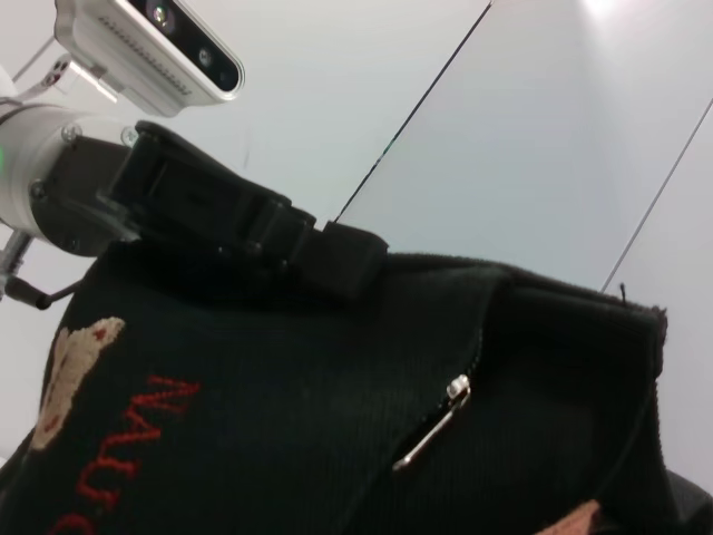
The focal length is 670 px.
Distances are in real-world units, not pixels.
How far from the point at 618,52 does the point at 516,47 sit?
129 millimetres

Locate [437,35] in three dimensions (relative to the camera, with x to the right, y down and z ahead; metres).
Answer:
(0.098, -0.314, 0.911)

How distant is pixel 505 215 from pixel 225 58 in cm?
50.6

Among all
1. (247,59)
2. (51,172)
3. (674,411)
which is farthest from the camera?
(247,59)

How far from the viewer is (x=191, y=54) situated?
289 millimetres

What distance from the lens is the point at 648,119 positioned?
2.421 ft

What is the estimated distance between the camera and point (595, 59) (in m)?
0.805

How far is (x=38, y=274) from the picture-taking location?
0.706 metres

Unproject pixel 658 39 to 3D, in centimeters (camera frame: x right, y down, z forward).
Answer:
(33.8, -26.3, 78.0)

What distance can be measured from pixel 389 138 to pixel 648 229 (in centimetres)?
36.5

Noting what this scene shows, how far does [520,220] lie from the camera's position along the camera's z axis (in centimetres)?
74.6

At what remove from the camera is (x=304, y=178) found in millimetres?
850

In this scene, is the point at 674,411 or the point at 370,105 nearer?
the point at 674,411

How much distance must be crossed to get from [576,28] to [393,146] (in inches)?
10.42

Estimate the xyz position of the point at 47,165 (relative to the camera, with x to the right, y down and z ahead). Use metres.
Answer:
(-0.111, -0.036, 0.239)

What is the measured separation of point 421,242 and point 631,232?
229 millimetres

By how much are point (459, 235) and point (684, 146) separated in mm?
249

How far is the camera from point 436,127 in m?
0.861

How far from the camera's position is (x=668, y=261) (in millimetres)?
653

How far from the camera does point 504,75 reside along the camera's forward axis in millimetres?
854

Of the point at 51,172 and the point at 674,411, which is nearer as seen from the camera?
the point at 51,172

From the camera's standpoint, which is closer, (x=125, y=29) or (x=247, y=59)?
(x=125, y=29)

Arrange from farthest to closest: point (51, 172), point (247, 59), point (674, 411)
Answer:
point (247, 59) → point (674, 411) → point (51, 172)
